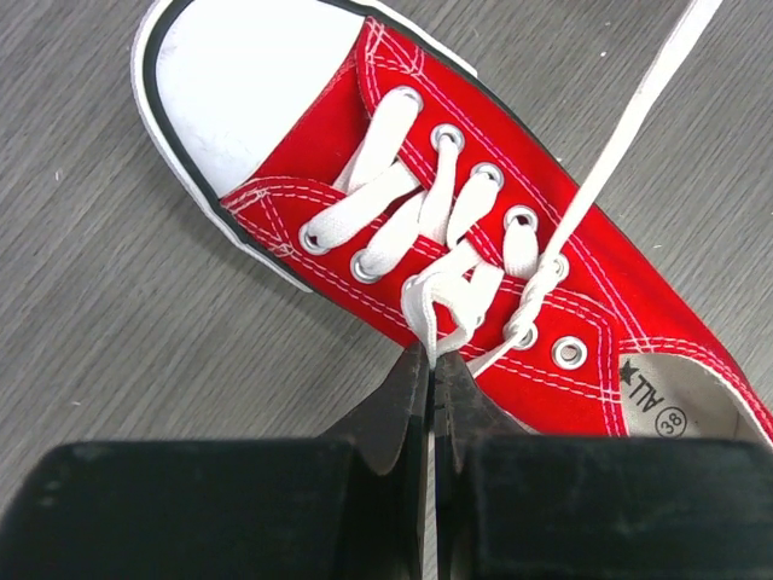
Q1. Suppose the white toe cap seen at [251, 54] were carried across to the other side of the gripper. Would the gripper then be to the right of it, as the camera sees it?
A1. No

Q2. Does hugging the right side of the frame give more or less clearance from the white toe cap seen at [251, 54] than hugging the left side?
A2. More

